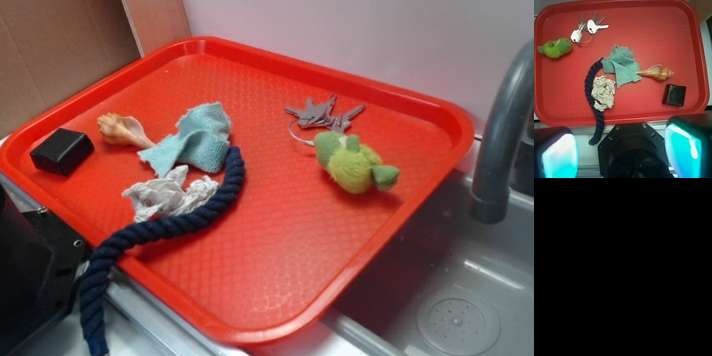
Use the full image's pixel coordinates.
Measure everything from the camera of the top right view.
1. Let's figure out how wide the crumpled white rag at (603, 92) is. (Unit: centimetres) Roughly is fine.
Somewhere near 5 cm.
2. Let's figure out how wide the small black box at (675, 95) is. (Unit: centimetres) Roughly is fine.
Somewhere near 5 cm.
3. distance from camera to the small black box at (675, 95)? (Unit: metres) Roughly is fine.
I'd estimate 0.27 m.
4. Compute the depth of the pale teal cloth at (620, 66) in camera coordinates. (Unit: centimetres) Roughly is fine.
The pale teal cloth at (620, 66) sits about 26 cm away.
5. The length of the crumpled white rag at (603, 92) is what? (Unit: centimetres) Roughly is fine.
Estimated 8 cm.
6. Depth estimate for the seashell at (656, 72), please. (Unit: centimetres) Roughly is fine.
The depth is 27 cm.
